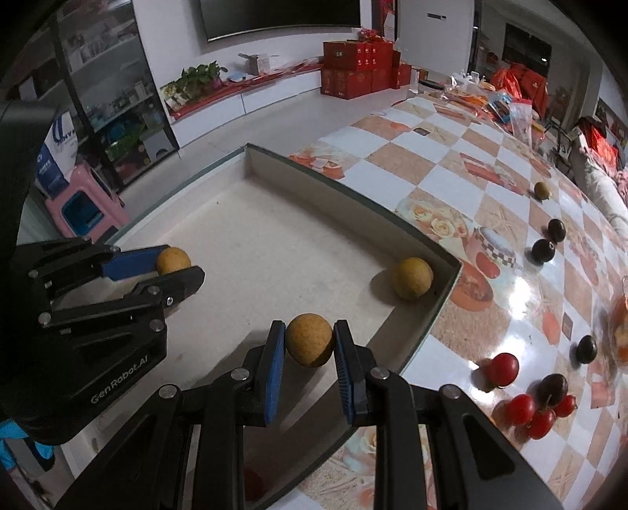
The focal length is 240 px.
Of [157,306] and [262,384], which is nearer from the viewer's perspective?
[262,384]

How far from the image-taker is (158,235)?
178mm

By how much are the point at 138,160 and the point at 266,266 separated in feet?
5.116

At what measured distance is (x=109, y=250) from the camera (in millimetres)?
113

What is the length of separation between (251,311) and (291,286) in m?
0.030

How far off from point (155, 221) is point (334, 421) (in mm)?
194

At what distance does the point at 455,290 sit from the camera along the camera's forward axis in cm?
14.8

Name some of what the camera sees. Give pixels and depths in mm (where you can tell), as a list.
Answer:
- lone greenish fruit (542, 190)
- dark plum (552, 387)
- table (451, 181): 213 mm

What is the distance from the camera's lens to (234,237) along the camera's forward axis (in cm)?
17.8

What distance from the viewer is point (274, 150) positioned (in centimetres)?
124.4

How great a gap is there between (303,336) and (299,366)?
1.22 inches

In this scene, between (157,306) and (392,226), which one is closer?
(157,306)

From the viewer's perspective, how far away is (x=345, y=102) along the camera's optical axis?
1651 mm

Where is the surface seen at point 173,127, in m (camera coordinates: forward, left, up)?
(1.149, 0.845, 0.885)

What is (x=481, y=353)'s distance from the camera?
0.398ft

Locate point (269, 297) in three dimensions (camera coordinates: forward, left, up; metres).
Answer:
(0.149, 0.024, -0.018)

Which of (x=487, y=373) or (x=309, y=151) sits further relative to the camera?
(x=309, y=151)

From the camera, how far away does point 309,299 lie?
0.147 meters
